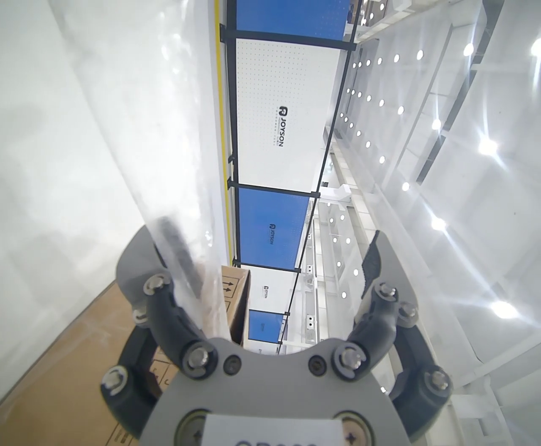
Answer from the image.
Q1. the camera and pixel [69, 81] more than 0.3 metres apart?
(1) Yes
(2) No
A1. 2

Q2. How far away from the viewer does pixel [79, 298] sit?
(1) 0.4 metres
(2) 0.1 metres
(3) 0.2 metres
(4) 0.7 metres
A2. 3

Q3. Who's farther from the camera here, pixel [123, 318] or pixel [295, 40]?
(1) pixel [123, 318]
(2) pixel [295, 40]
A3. 2

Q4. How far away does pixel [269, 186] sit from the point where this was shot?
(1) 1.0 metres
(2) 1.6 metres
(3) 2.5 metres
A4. 3

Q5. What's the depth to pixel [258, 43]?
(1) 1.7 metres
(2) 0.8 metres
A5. 1

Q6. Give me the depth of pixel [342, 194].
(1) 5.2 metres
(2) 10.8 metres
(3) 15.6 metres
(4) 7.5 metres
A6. 2

